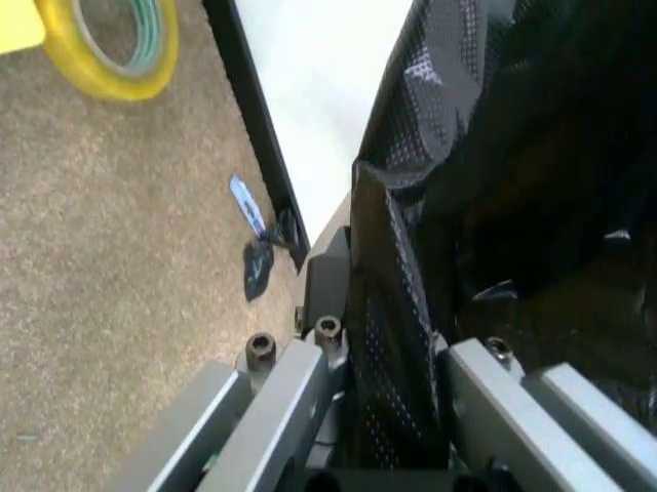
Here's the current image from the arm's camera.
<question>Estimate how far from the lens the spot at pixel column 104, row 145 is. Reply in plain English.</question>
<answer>Close to 35.1 cm.</answer>
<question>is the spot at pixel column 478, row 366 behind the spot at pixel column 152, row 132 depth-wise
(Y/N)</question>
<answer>N</answer>
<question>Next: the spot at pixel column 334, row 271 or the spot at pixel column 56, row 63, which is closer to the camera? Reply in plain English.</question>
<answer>the spot at pixel column 334, row 271</answer>
